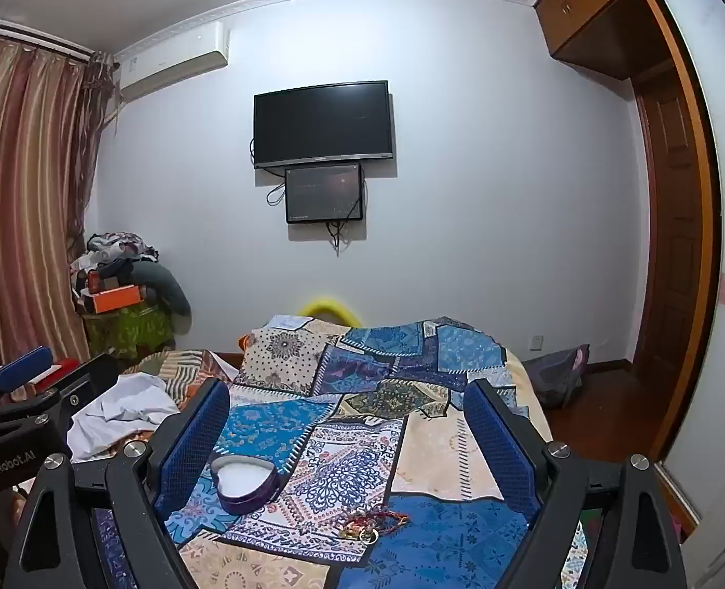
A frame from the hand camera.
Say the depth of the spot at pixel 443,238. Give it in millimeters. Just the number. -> 1643
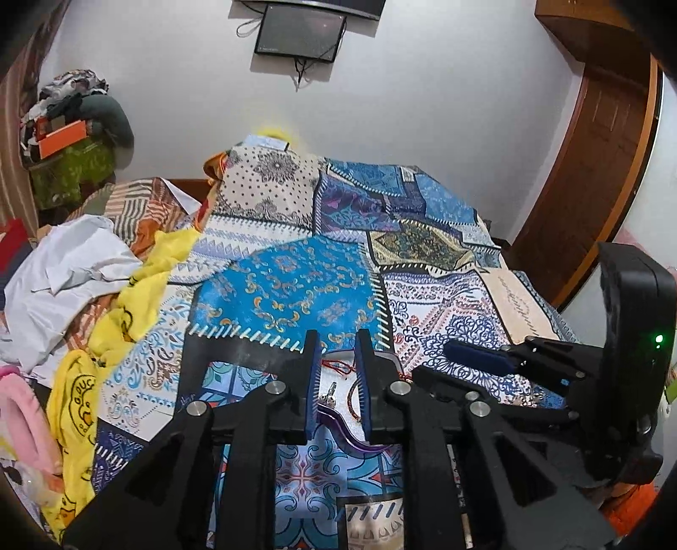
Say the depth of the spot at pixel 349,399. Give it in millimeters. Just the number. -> 205
